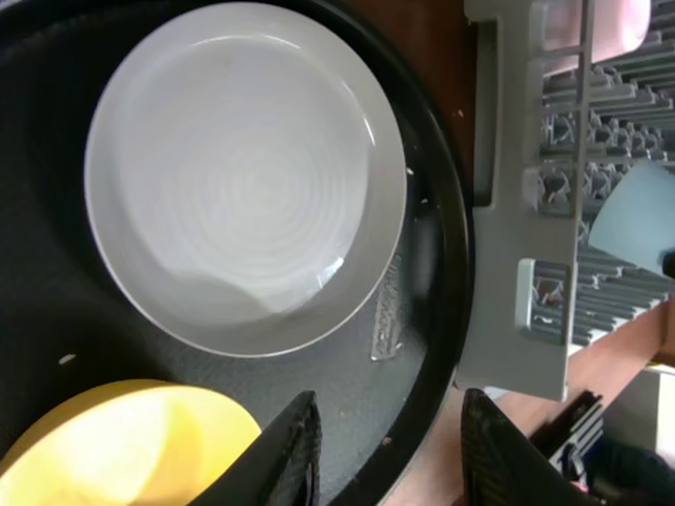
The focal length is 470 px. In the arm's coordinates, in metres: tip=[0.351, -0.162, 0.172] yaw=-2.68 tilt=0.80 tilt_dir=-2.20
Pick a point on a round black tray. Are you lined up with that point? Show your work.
Round black tray: at (33, 307)
Going straight down, the gripper lands at: (148, 286)
Error right in the image ≈ -0.044 m
Error up in the image ≈ -0.005 m
Image right, in the arm's axes = (cos(yaw), sin(yaw)) = (cos(-2.68), sin(-2.68)) = (-0.895, -0.445)
Image up, in the arm's axes = (-sin(yaw), cos(yaw)) = (0.445, -0.895)
Move = error right · image right + error up · image up = -0.044 · (-0.895, -0.445) + (-0.005) · (0.445, -0.895) = (0.037, 0.024) m
New position = tip + move = (0.351, -0.162) + (0.037, 0.024) = (0.388, -0.138) m
Length of the move = √(0.037² + 0.024²) = 0.044 m
Lined up (within 0.02 m)? 0.044 ≥ 0.02, so no
